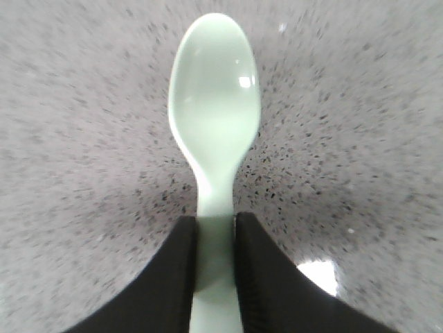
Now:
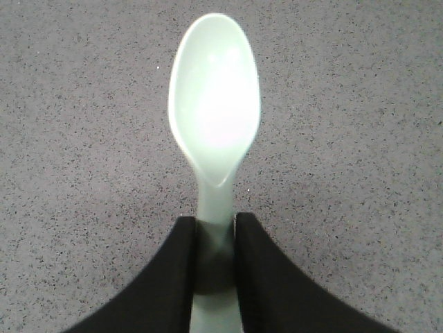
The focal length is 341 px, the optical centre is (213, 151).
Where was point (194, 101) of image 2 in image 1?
moved
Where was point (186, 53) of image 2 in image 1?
moved
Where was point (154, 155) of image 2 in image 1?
[125, 272]
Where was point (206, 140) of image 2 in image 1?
moved
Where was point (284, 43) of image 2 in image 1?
[405, 10]
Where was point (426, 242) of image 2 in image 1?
out of view
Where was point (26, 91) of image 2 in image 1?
out of view
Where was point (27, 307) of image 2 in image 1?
out of view
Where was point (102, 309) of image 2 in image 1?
on the gripper
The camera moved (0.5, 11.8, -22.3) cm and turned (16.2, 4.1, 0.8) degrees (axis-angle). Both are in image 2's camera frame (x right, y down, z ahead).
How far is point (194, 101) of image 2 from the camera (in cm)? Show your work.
Same point in image 1: it moved, so can't triangulate
Depth by eye: about 14.7 cm
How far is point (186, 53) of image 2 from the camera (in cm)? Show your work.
Same point in image 1: it moved, so can't triangulate
Depth by eye: about 15.0 cm
